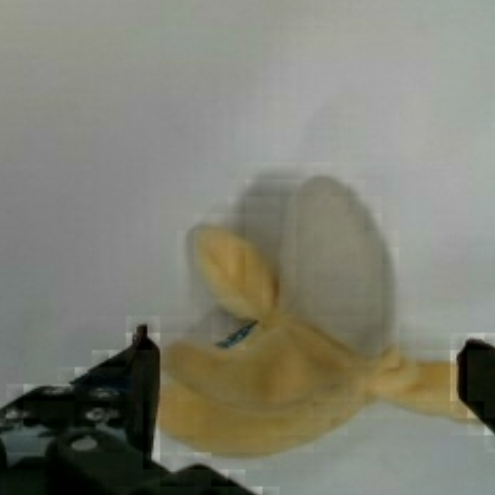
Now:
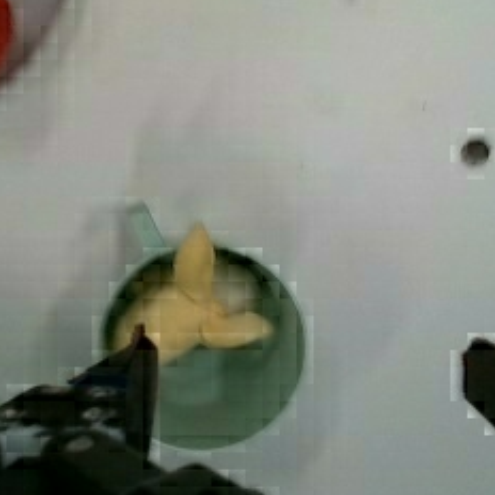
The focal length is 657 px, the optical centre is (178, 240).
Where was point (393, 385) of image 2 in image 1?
out of view
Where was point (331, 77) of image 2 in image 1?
out of view
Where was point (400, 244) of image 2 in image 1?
out of view
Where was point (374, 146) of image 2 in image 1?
out of view
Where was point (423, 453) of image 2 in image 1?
out of view
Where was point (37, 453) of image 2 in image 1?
on the gripper
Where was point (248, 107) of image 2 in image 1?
out of view
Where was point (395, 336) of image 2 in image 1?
out of view
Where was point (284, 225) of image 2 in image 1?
out of view
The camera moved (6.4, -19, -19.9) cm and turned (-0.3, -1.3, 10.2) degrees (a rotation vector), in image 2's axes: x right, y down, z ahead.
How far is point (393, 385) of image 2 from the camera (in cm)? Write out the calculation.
Same point in image 1: out of view, so can't triangulate
Depth by eye ~ 40.7 cm
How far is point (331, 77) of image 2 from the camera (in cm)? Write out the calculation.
Same point in image 1: out of view, so can't triangulate
Depth by eye ~ 41.6 cm
